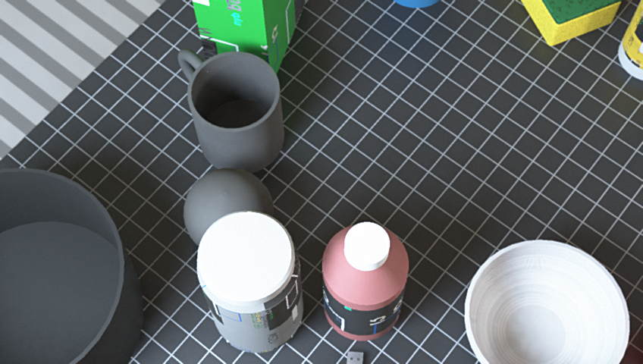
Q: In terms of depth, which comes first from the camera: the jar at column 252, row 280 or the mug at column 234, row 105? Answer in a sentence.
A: The jar is the nearer one.
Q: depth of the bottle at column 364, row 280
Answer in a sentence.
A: The depth is 0.692 m.
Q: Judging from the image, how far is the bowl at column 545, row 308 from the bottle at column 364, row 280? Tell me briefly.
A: Looks like 0.180 m.
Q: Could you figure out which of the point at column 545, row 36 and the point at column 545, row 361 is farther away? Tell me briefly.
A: Farther: the point at column 545, row 36
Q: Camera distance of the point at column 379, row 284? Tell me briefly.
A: Approximately 0.695 m.
